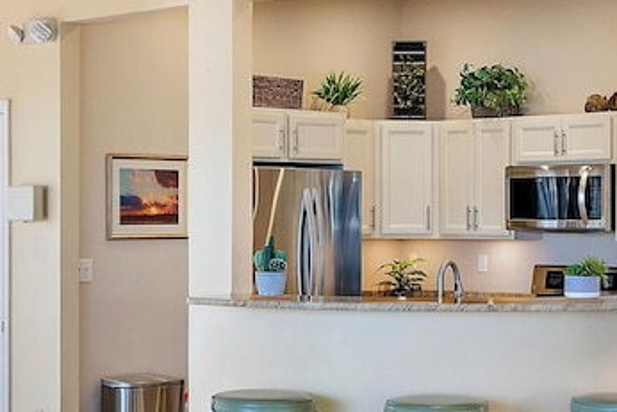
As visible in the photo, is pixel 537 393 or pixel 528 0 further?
pixel 528 0

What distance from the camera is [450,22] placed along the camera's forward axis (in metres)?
8.21

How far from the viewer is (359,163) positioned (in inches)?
313

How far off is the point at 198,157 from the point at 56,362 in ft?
4.86

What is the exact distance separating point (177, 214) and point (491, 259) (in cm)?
188

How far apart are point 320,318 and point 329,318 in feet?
0.14

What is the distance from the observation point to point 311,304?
578cm

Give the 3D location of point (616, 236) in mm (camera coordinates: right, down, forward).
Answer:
(1637, 161, 7347)

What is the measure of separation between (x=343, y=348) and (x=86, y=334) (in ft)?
5.98

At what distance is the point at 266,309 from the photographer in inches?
235

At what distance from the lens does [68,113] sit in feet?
23.1

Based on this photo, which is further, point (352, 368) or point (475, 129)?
point (475, 129)

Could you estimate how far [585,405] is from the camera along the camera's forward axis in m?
5.54

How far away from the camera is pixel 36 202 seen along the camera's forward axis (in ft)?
23.2

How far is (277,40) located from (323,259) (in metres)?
1.32

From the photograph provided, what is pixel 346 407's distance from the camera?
5857 mm

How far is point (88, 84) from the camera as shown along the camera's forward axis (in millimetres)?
7153

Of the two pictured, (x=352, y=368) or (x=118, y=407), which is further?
(x=118, y=407)

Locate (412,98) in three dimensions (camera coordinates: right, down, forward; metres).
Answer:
(0.61, -0.62, 8.13)

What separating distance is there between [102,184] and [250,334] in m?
1.60

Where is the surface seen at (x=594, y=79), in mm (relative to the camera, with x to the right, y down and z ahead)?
(1577, -699, 7625)
